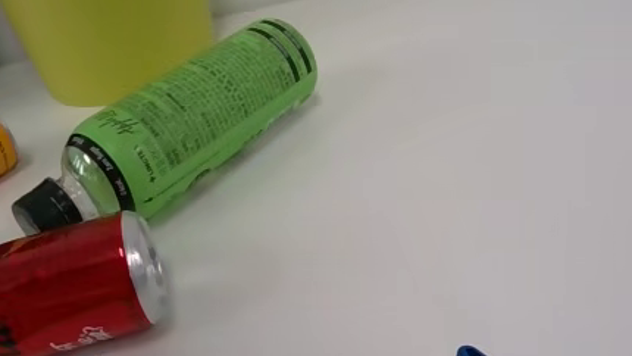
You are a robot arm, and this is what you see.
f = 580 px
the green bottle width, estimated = 5.9 centimeters
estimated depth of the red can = 22.6 centimeters
